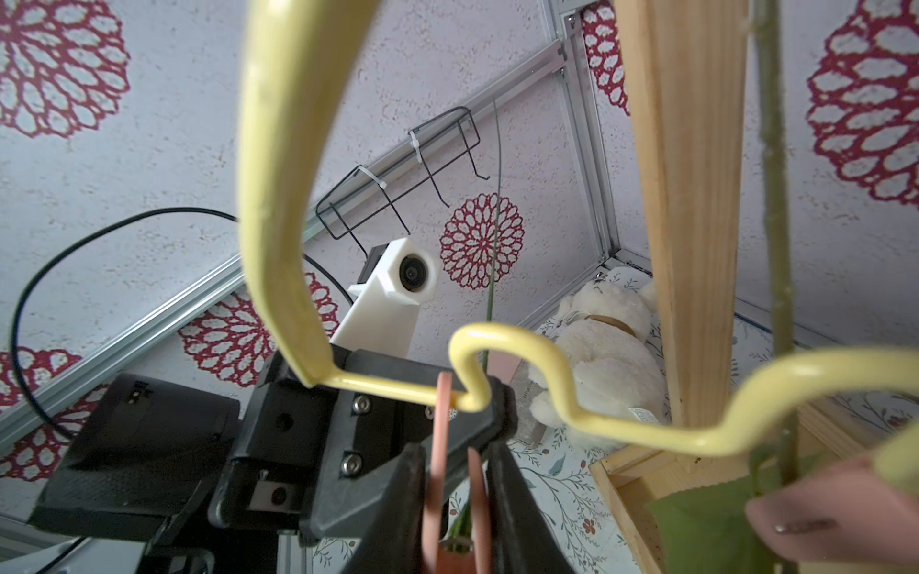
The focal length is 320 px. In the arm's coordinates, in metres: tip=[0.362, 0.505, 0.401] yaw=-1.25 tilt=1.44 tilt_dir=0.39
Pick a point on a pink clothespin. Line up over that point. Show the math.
Pink clothespin: at (440, 422)
Going straight down, the gripper lands at: (457, 464)
Error right in the picture ≈ 0.003 m
Error up in the picture ≈ 0.002 m
Picture right, in the arm's axes = (cos(yaw), sin(yaw)) = (cos(-1.25), sin(-1.25)) = (0.315, -0.949)
Picture up, in the arm's axes = (-sin(yaw), cos(yaw)) = (0.949, 0.315)
Move = error right × picture right + error up × picture up = 0.003 × (0.315, -0.949) + 0.002 × (0.949, 0.315) = (0.003, -0.002) m
New position = tip + move = (0.362, 0.505) + (0.003, -0.002) = (0.365, 0.503) m
Length of the move = √(0.003² + (-0.002)²) = 0.004 m
Already lined up (within 0.02 m)? 0.004 < 0.02, so yes
